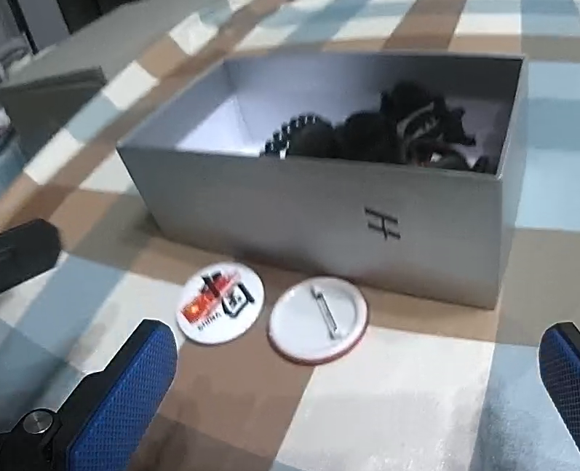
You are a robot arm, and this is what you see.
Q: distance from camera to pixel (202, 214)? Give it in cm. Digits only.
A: 21.1
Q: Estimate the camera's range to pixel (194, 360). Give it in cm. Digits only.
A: 18.5
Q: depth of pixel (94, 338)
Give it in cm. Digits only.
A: 21.2
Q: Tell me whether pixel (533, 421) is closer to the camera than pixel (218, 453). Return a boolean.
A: true
